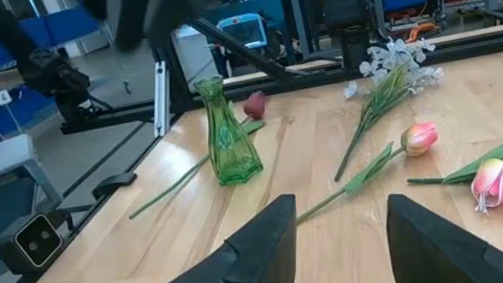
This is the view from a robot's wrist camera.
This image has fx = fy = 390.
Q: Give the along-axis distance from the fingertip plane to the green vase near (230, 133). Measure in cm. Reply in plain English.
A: In the gripper's forward direction, the gap from the tips to the green vase near (230, 133) measures 35.2 centimetres.
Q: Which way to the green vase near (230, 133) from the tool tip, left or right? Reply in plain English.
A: The green vase near (230, 133) is positioned to the gripper's left.
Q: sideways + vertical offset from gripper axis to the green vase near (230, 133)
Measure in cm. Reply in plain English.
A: To center the green vase near (230, 133) on the tool axis, the gripper moves 10.6 centimetres to the left and 10.2 centimetres down.
